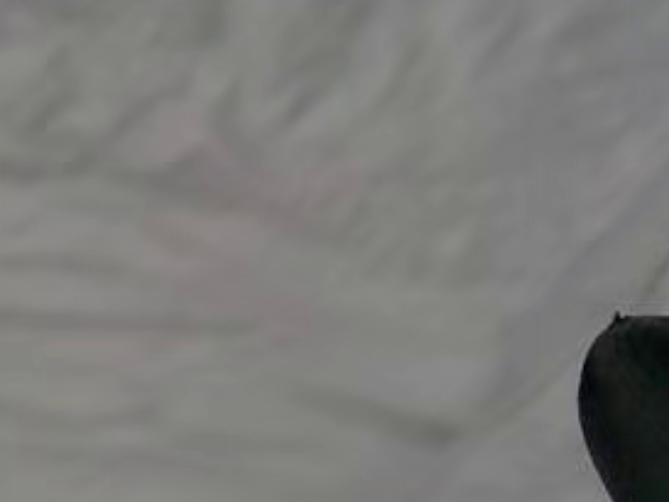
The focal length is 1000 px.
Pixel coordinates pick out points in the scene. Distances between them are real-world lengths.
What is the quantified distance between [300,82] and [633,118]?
18.2 cm

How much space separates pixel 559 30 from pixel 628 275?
22.8 centimetres

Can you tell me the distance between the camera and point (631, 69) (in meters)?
0.58

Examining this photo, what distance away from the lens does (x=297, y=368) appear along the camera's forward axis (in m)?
0.41

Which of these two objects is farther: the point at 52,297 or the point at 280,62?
the point at 280,62

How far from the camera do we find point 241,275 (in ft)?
1.49

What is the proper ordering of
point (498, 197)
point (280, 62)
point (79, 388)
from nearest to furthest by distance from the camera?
point (79, 388) < point (498, 197) < point (280, 62)

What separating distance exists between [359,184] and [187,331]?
0.13 m

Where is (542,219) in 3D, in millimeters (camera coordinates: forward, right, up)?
(482, 96, 14)

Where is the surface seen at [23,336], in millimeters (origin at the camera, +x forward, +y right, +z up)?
(424, -137, -38)

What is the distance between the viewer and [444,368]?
1.323 ft

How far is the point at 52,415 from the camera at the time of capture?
389mm

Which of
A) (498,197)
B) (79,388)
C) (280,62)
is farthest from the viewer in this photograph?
(280,62)

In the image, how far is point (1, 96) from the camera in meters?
0.57

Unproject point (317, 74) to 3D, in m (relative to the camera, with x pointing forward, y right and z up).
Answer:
(0.588, -0.011, 0.103)

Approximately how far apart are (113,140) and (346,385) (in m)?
0.22

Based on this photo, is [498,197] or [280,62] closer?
[498,197]

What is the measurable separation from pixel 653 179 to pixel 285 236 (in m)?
0.18

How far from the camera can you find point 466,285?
0.45 m

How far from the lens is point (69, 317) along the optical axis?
0.43 meters

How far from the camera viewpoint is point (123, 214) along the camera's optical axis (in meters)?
0.49

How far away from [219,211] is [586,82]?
22.3 centimetres
